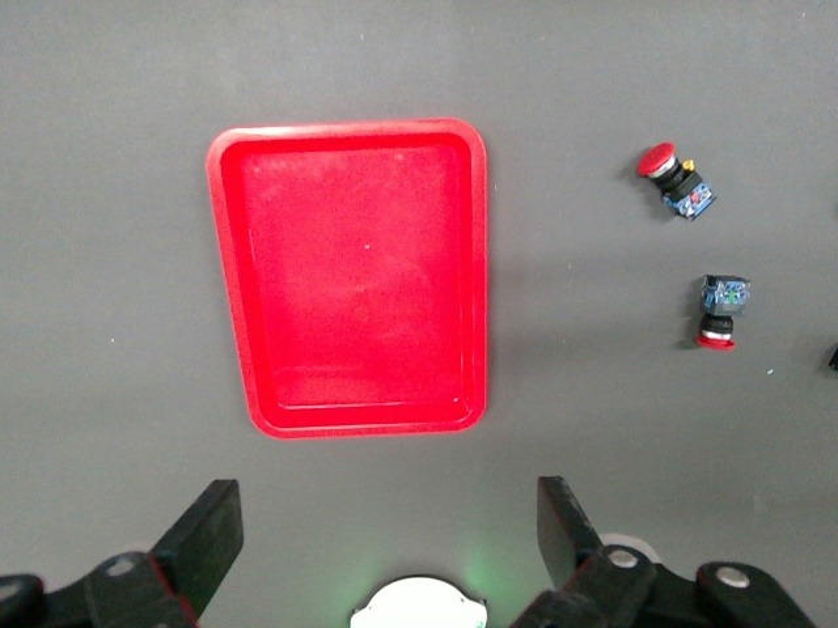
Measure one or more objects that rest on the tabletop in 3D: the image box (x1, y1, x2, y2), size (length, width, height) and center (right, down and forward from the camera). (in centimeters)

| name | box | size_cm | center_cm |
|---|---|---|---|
| small toy figure | [697, 275, 750, 351] | [7.8, 3.8, 3.2] | [32.5, -0.4, 54.3] |
| red plastic tray | [207, 119, 487, 438] | [32.9, 26.2, 2.4] | [-6.4, -2.4, 53.4] |

